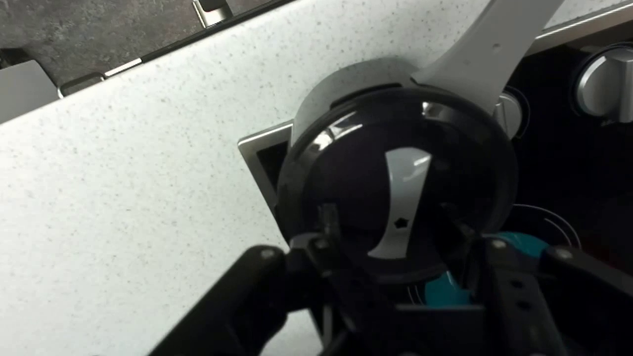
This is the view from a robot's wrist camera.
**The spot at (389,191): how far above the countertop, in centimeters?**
10.1 cm

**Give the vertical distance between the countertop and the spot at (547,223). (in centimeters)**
0.0 cm

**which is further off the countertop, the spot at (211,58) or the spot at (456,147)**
the spot at (456,147)

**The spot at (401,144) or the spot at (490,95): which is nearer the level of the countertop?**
the spot at (490,95)

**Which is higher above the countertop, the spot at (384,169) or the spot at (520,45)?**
the spot at (384,169)

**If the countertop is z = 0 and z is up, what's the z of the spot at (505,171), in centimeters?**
9.7 cm

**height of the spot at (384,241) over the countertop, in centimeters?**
10.0 cm

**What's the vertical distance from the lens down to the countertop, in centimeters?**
23.6 cm

